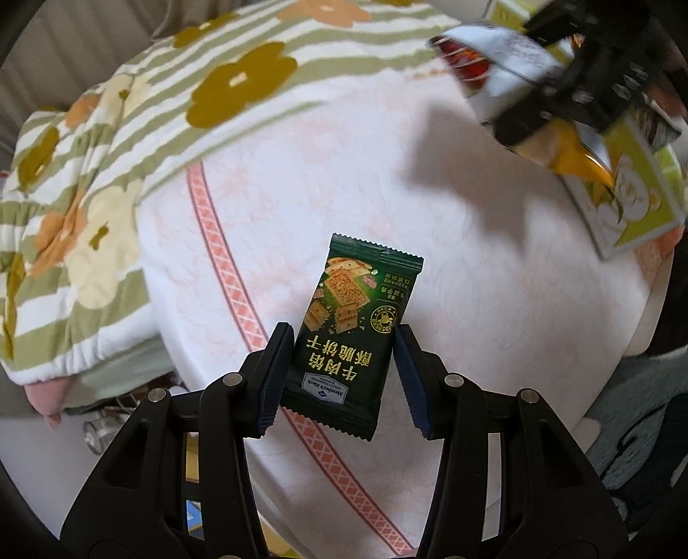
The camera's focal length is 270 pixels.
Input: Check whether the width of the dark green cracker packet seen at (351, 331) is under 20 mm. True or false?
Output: false
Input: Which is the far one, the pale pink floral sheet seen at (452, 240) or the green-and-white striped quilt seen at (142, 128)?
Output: The farther one is the green-and-white striped quilt.
